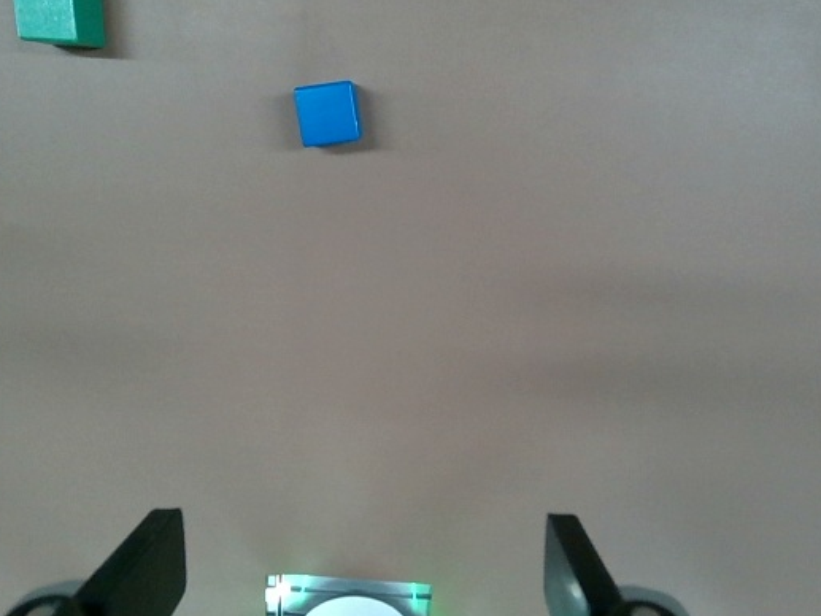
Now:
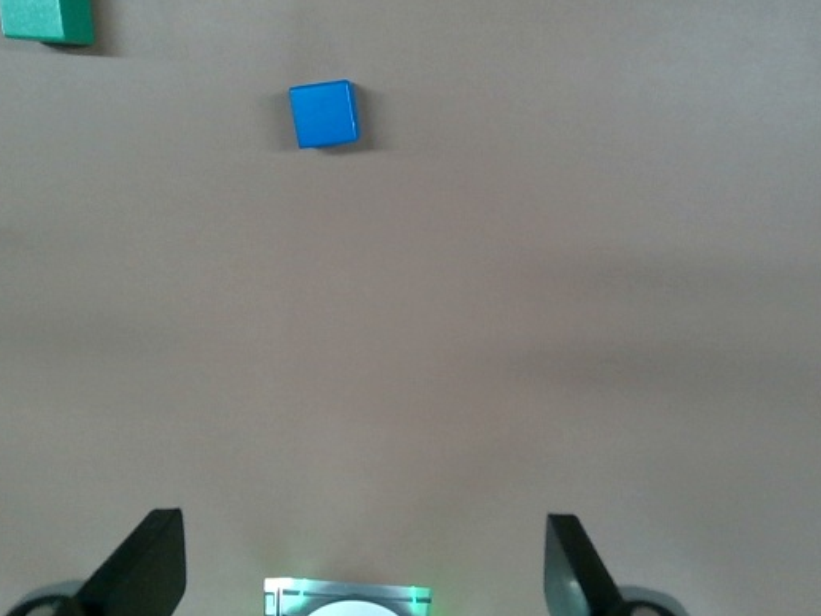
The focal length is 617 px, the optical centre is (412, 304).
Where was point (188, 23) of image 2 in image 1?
[196, 26]
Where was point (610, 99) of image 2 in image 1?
[605, 100]
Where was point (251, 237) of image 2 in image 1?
[256, 234]
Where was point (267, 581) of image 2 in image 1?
[269, 578]
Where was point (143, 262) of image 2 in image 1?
[150, 259]
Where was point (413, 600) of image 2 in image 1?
[414, 597]
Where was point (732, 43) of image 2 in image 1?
[723, 46]
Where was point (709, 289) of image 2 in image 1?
[703, 286]
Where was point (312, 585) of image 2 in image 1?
[313, 581]
